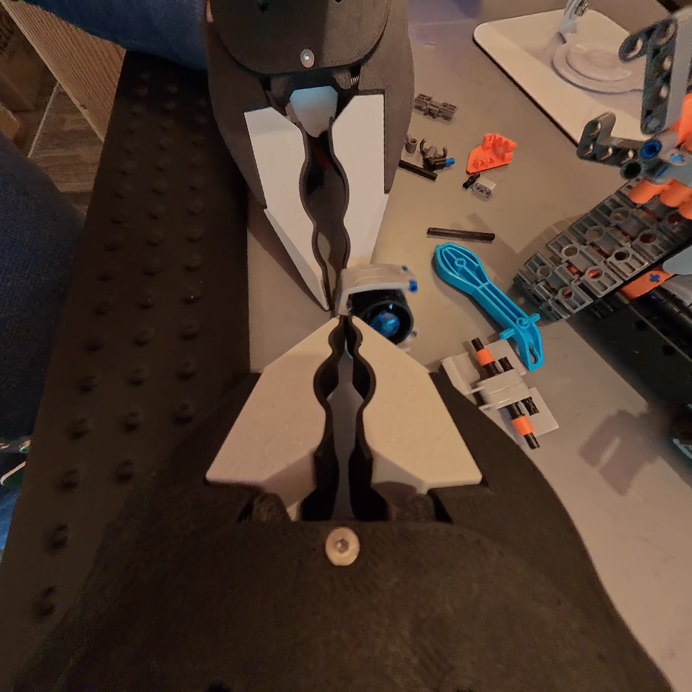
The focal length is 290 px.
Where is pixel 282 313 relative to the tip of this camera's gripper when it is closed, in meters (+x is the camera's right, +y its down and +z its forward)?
(-0.041, -0.006, 0.030)

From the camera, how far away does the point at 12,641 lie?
106 millimetres

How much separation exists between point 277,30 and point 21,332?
20.5cm

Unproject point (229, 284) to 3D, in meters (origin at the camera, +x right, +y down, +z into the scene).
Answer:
(-0.069, -0.036, 0.171)

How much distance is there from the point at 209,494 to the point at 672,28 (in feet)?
0.60

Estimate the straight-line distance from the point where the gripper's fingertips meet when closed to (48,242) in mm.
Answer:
199

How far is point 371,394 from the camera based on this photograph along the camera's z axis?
90 mm

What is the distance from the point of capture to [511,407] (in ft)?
0.49

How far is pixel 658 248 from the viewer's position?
0.14 m

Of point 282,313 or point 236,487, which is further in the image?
point 282,313

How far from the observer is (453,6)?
33.7cm

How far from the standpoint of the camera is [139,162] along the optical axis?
7.86 inches

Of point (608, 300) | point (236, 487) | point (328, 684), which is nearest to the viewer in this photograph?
point (328, 684)

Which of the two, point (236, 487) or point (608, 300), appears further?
point (608, 300)

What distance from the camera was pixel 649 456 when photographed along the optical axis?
15.5 cm

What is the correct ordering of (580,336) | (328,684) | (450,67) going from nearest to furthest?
1. (328,684)
2. (580,336)
3. (450,67)

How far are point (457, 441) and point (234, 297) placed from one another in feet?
0.48

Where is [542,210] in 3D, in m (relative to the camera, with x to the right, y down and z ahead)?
(0.149, -0.103, 0.220)

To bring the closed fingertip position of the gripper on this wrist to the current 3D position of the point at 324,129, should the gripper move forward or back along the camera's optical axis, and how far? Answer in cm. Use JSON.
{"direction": "forward", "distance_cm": 1.9}

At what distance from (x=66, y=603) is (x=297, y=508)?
89 mm

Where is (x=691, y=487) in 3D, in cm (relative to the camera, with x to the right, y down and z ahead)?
(17.8, 7.3, 14.9)

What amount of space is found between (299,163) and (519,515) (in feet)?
0.52

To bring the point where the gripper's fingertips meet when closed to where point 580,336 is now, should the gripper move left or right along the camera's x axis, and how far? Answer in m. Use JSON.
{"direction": "right", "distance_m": 0.146}

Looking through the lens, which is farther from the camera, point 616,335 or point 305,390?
point 616,335

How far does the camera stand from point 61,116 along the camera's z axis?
183.8 centimetres

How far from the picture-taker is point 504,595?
4.4 cm

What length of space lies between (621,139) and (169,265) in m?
0.22
